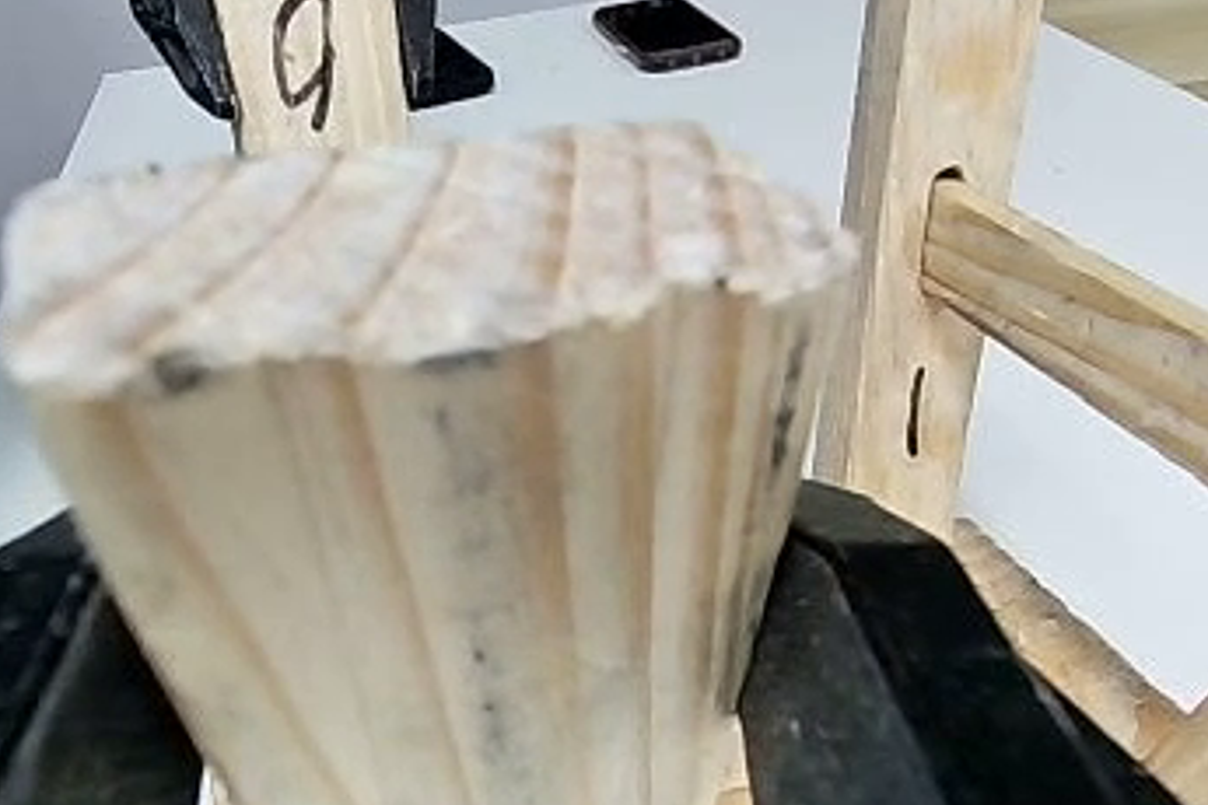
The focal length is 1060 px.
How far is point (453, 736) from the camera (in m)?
0.07
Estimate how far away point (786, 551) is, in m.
0.08
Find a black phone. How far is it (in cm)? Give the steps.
Pixel: (660, 36)
Opposite edges: (600, 35), (733, 35)
Size in the image = 733 - 600 = 133 px
Actual size ~ 9.4 cm
Depth = focal length * actual size / size in the image = 1060 * 9.4 / 133 = 74.9 cm
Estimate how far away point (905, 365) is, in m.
0.24
